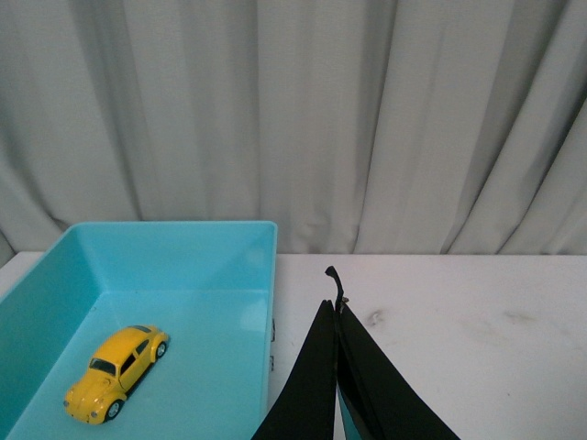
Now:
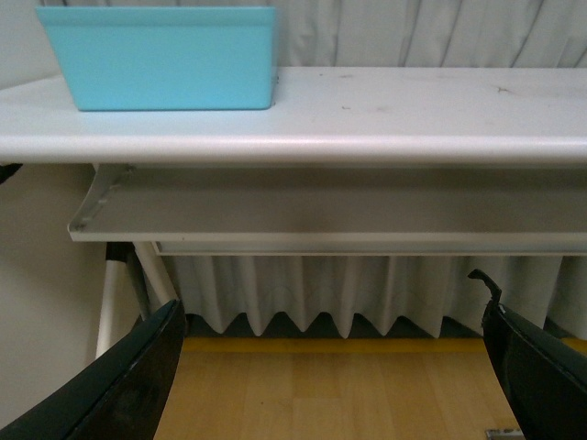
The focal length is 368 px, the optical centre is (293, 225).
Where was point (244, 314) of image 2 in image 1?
hidden
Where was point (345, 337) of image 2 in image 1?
hidden
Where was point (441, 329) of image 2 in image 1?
hidden
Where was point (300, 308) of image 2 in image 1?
hidden
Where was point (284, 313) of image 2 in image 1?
hidden
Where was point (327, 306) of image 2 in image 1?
hidden
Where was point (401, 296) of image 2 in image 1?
hidden
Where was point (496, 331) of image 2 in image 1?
on the gripper
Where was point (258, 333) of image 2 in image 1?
hidden
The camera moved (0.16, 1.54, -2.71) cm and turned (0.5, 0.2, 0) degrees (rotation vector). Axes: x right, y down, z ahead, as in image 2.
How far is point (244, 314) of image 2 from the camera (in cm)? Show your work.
Same point in image 1: hidden, so can't triangulate
Depth ≈ 97.3 cm
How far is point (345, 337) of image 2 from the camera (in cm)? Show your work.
Same point in image 1: hidden, so can't triangulate
Depth ≈ 92.4 cm
